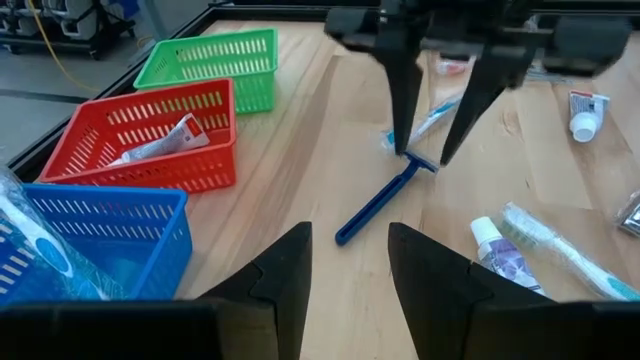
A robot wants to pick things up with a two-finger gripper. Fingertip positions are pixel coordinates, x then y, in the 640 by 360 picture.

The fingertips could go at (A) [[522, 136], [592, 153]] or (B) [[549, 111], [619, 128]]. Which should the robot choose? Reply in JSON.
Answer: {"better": "B", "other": "misses"}

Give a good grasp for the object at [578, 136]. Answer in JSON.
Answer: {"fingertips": [[558, 114], [608, 125]]}

